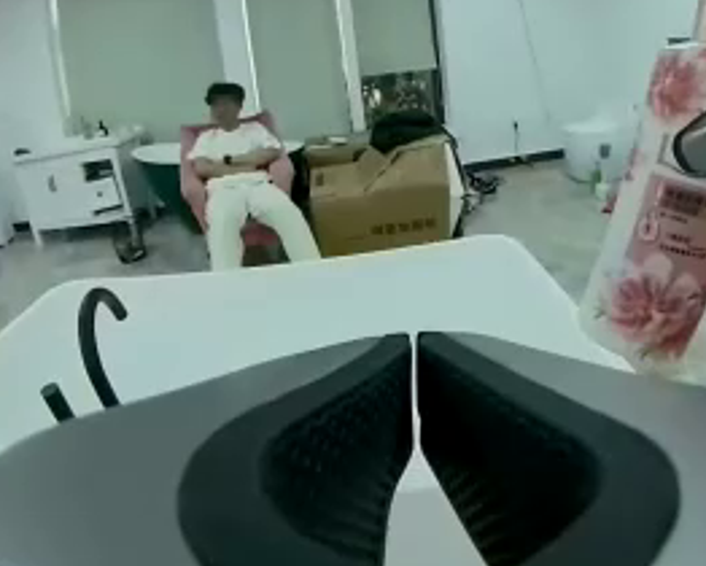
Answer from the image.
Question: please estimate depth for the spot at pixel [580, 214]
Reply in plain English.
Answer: Maybe 2.43 metres.

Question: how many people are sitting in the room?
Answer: just one

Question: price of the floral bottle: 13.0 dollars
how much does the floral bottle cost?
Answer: it costs 13.0 dollars.

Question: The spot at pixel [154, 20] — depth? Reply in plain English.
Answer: The spot at pixel [154, 20] sits about 2.77 metres away.

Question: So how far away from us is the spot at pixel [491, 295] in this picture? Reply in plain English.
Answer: Roughly 1.03 metres from the viewpoint.

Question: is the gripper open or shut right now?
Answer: it's closed, with the tips pretty much together.

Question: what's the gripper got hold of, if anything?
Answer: nothing

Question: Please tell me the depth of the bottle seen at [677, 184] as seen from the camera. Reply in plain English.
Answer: The depth is 0.16 metres.

